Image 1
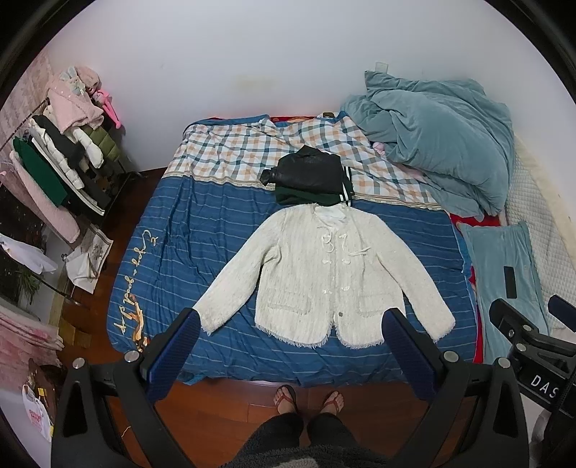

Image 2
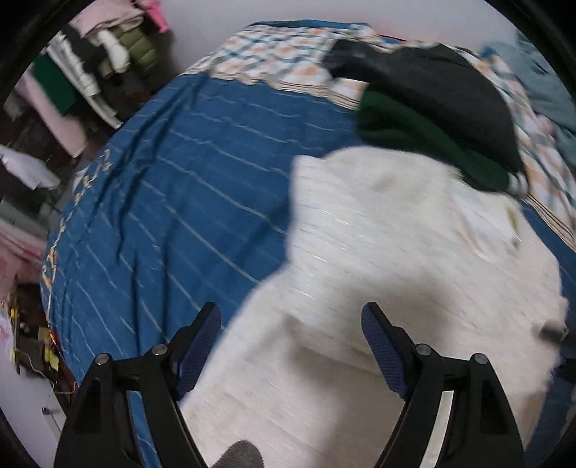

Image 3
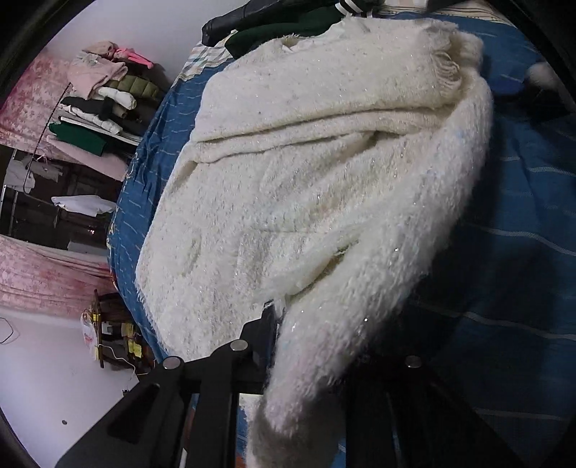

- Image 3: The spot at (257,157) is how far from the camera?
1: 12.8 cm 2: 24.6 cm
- 2
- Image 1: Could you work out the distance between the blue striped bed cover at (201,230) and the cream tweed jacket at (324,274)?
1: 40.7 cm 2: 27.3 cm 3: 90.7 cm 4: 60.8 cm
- 4
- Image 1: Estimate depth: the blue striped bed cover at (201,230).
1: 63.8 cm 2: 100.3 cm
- 2
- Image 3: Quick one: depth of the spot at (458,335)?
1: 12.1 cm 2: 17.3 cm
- 1
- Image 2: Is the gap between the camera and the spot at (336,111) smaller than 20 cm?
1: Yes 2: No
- 2
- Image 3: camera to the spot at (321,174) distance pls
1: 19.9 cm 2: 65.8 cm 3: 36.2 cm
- 1
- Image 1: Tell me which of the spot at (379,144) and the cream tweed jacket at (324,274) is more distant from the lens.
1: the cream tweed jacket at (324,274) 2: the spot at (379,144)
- 2
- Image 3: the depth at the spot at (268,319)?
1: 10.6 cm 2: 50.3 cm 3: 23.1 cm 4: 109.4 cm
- 1
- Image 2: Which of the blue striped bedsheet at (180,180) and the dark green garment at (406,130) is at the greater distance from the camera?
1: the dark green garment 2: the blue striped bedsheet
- 2
